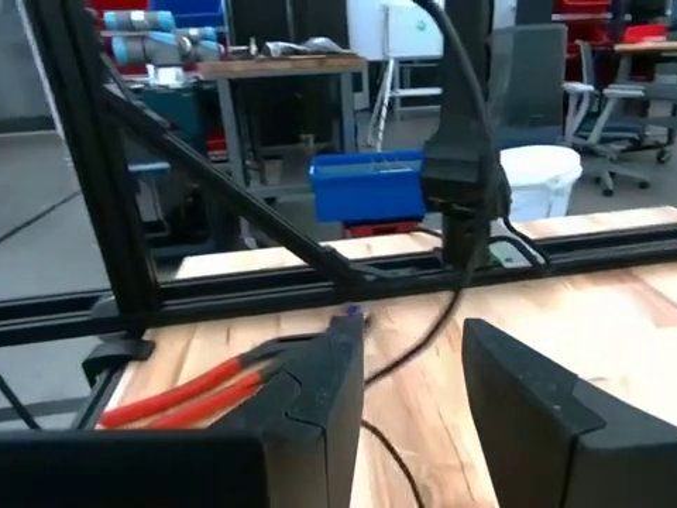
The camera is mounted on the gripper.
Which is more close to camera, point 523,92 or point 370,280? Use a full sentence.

Of point 523,92 and point 370,280, nearest the camera position is point 370,280.

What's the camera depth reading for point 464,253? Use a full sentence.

The camera is separated from point 464,253 by 1.6 feet.

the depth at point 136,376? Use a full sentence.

The distance between the lens and point 136,376 is 1.4 feet.

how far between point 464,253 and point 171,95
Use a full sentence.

The segment joining point 464,253 and point 171,95 has a length of 6.2 feet.

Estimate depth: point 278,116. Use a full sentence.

The range from the camera to point 278,116 is 10.6 feet.

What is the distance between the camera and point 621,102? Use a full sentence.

The image puts point 621,102 at a depth of 10.5 feet.

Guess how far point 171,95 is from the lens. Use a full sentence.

In camera coordinates, point 171,95 has a depth of 6.7 feet.

